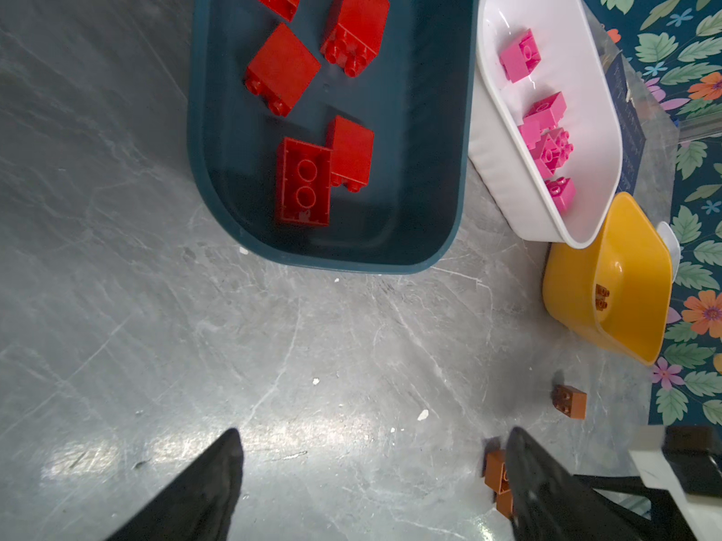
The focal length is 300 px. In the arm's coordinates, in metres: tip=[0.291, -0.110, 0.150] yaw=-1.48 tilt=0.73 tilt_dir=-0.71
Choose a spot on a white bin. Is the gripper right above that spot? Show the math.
White bin: at (567, 72)
Where the gripper would land: (275, 352)
Error right in the picture ≈ 0.296 m
Error up in the picture ≈ 0.257 m
Picture right, in the arm's axes = (cos(yaw), sin(yaw)) = (cos(-1.48), sin(-1.48)) = (0.091, -0.996)
Picture up, in the arm's axes = (-sin(yaw), cos(yaw)) = (0.996, 0.091)
Move = error right × picture right + error up × picture up = 0.296 × (0.091, -0.996) + 0.257 × (0.996, 0.091) = (0.283, -0.271) m
Goal = tip + move = (0.291, -0.110) + (0.283, -0.271) = (0.574, -0.381) m
Distance to move = √(0.283² + (-0.271)²) = 0.392 m
Lined up (within 0.02 m)? 0.392 ≥ 0.02, so no
